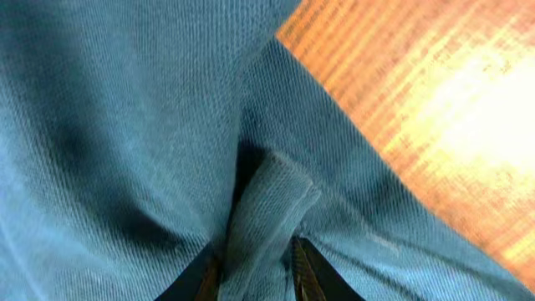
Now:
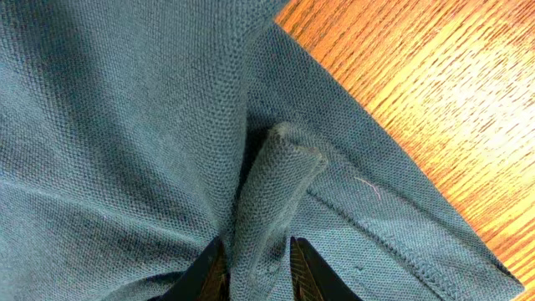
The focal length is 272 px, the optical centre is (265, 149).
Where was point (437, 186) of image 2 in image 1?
[489, 249]
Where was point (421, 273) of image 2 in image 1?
out of view
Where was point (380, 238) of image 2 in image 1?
out of view
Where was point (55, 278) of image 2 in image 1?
out of view
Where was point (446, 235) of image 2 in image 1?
out of view
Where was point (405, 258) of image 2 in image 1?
out of view
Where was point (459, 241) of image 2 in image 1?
out of view
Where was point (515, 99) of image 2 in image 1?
out of view
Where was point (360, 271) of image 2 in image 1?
out of view
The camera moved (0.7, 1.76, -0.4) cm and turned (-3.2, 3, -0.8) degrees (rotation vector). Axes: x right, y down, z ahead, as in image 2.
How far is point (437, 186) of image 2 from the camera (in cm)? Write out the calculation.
Match in image 1: (489, 249)
Lens distortion: small
Without the rotation = (489, 249) rotated by (3.2, -3, 0.8) degrees = (461, 231)
Parallax in y = 231 − 186 = 45 px
Pixels from centre = 231 − 149 = 82 px
Depth = (focal length × move down − pixels from centre × move ahead) / parallax = (272 × 1.76 − 82 × (-0.4)) / 45 = (478.72 − (-32.8)) / 45 = 511.52 / 45 = 11.4 cm
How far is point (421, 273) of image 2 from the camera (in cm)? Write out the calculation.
Match in image 1: out of view, so can't triangulate
Depth by eye ≈ 12.0 cm
